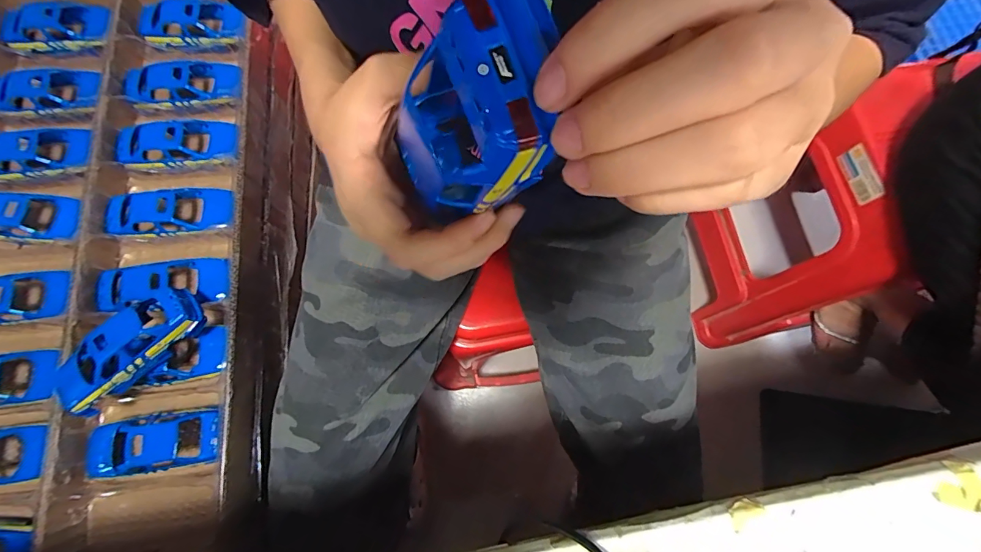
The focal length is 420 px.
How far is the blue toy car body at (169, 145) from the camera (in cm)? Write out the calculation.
Opposite edges: (115, 145), (237, 140)
Physical size ≈ 13.5 cm
Size in the image = sqrt((237 - 115)^2 + (145 - 140)^2) = 122 px
Distance = focal length * physical size / size in the image = 420 * 13.5 / 122 = 46.5 cm
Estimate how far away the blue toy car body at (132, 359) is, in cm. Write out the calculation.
Opposite edges: (60, 402), (195, 296)
Physical size ≈ 15.7 cm
Size in the image = sqrt((195 - 60)^2 + (402 - 296)^2) = 172 px
Distance = focal length * physical size / size in the image = 420 * 15.7 / 172 = 38.3 cm
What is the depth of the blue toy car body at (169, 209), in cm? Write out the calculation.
Opposite edges: (104, 215), (234, 207)
Physical size ≈ 13.7 cm
Size in the image = sqrt((234 - 104)^2 + (215 - 207)^2) = 130 px
Distance = focal length * physical size / size in the image = 420 * 13.7 / 130 = 44.3 cm
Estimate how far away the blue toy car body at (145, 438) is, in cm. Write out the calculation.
Opposite edges: (86, 452), (220, 435)
Physical size ≈ 12.4 cm
Size in the image = sqrt((220 - 86)^2 + (452 - 435)^2) = 135 px
Distance = focal length * physical size / size in the image = 420 * 12.4 / 135 = 38.6 cm
